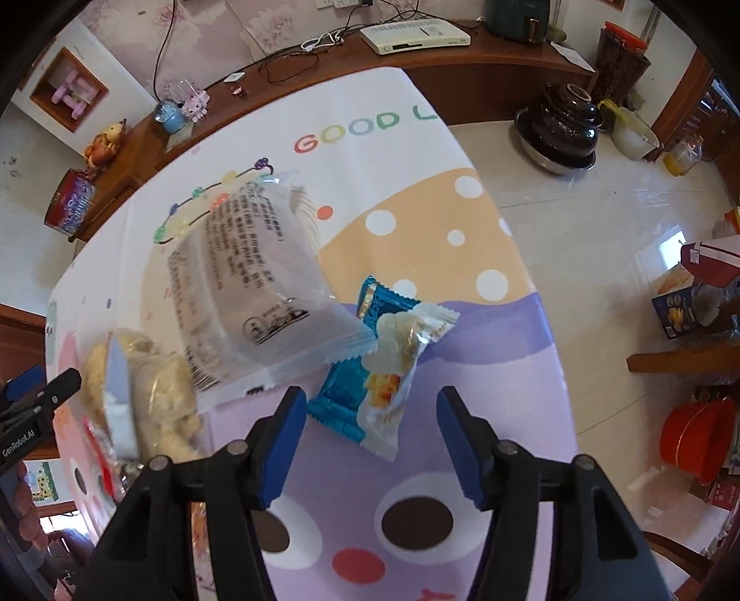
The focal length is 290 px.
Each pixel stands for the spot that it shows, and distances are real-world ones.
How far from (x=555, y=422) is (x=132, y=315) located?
32.3 centimetres

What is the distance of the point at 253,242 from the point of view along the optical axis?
0.116 m

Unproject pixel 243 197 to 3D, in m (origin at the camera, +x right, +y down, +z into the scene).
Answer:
(-0.065, -0.062, 0.125)

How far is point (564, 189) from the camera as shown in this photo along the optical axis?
2.628ft

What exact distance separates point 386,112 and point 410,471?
0.793 ft

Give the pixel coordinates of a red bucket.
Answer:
(694,435)

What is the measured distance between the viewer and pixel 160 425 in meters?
0.123

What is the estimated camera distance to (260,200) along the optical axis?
0.420ft

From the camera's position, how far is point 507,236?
144mm

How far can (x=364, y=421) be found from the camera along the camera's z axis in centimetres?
11.6

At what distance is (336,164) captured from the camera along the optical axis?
0.561ft

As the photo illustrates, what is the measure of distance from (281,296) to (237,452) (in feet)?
0.207

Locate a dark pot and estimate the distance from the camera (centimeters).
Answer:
[562,125], 61.3 centimeters

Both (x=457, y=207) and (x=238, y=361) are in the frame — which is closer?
(x=238, y=361)

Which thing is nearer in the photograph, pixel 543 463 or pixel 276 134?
pixel 543 463

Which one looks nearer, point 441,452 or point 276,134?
point 441,452

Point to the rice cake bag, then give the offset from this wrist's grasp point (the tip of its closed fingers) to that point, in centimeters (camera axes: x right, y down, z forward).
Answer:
(153, 398), offset (-13.1, 1.1, -0.3)

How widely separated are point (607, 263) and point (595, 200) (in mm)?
269

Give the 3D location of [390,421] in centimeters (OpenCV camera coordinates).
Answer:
(0.8, 4.5, 11.8)

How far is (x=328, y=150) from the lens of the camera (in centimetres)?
17.5
